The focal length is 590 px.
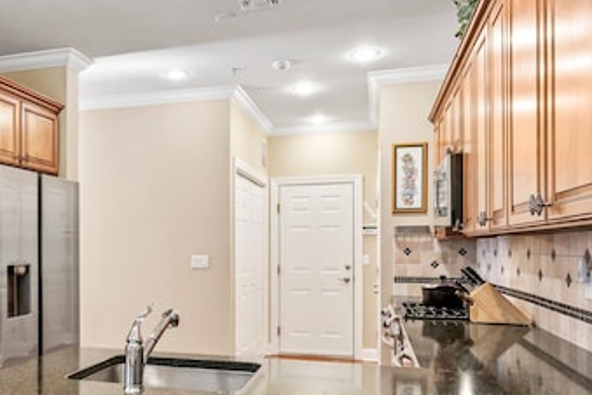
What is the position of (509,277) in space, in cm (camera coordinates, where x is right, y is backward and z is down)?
(117, -353, 46)

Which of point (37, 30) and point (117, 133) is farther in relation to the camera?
point (117, 133)

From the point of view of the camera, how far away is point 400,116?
4.98m

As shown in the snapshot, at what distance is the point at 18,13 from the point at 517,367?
3133 mm

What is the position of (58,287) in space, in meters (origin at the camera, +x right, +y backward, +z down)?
(-1.54, -3.58, 0.58)

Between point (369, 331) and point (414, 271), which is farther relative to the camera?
point (369, 331)

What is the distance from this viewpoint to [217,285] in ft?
16.6

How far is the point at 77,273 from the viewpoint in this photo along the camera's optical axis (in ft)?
12.5

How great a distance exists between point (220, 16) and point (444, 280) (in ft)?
7.10

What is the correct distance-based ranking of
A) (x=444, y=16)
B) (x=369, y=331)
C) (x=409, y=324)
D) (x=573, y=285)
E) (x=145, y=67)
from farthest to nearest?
(x=369, y=331) → (x=145, y=67) → (x=444, y=16) → (x=409, y=324) → (x=573, y=285)

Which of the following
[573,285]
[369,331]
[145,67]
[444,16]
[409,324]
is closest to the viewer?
[573,285]

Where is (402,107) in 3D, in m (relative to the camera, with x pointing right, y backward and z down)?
(0.81, -5.00, -0.70)

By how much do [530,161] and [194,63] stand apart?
10.3 feet

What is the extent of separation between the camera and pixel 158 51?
164 inches

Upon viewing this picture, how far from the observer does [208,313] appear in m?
5.06

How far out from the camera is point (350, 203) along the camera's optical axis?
22.0 feet

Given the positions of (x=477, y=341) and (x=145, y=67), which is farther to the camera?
(x=145, y=67)

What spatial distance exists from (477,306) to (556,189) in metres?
1.68

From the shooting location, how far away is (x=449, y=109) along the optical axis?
3.66 metres

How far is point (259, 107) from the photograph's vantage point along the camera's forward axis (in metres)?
5.94

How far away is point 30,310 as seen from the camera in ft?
10.8

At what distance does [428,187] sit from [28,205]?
294cm

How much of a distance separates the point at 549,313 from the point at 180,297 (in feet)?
10.3
